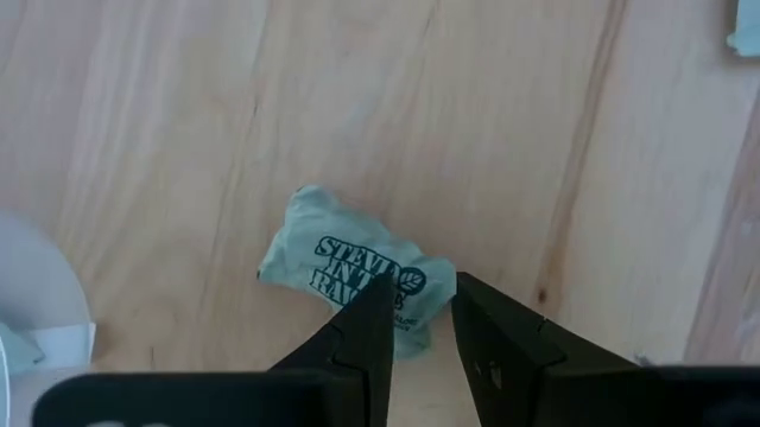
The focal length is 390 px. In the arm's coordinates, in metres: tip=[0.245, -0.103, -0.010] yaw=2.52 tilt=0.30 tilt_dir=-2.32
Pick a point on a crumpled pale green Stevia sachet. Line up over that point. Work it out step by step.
Crumpled pale green Stevia sachet: at (344, 272)
Spot straight below the gripper: (418, 284)
Offset right in the image ≈ -0.021 m
Offset up in the image ≈ 0.005 m
Image right, in the arm's axes = (cos(yaw), sin(yaw)) = (cos(2.52), sin(2.52)) = (-0.813, 0.582)
Image up, in the arm's axes = (-sin(yaw), cos(yaw)) = (-0.582, -0.813)
Move = offset right · image right + offset up · image up = -0.021 · (-0.813, 0.582) + 0.005 · (-0.582, -0.813) = (0.014, -0.016) m
New position = tip + move = (0.245, -0.103) + (0.014, -0.016) = (0.259, -0.119) m
Distance to move = √(0.014² + (-0.016)²) = 0.021 m
Lined up before the move (within 0.02 m)? 0.021 ≥ 0.02, so no
